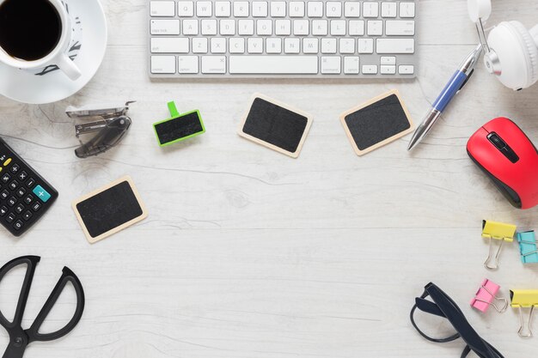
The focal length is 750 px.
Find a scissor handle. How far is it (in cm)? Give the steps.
Position in the image: (51, 305)
Endpoints: (29, 342), (77, 277)
Size in pixels = √((77 - 29)² + (342 - 277)²) = 81 px
Real size ≈ 8.4 cm
Distance from the camera = focal length · real size / size in pixels = 750 · 8.4 / 81 = 77.8 cm
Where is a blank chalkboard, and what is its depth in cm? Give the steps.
Position in the image: (109, 209)
Endpoints: (81, 224), (138, 195)
Size in pixels = √((138 - 81)² + (224 - 195)²) = 64 px
Real size ≈ 6.7 cm
Distance from the camera = focal length · real size / size in pixels = 750 · 6.7 / 64 = 78.5 cm
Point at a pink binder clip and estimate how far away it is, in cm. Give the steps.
Position in the image: (488, 297)
Endpoints: (476, 291), (505, 308)
Size in pixels = √((505 - 476)² + (308 - 291)²) = 34 px
Real size ≈ 3.5 cm
Distance from the camera = focal length · real size / size in pixels = 750 · 3.5 / 34 = 77.2 cm
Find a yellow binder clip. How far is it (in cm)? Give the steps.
Position in the image: (498, 235)
Endpoints: (490, 269), (500, 222)
Size in pixels = √((500 - 490)² + (269 - 222)²) = 48 px
Real size ≈ 5.0 cm
Distance from the camera = focal length · real size / size in pixels = 750 · 5.0 / 48 = 78.1 cm
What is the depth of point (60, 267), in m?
0.785
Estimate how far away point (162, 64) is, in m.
0.768
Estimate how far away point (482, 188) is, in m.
0.793
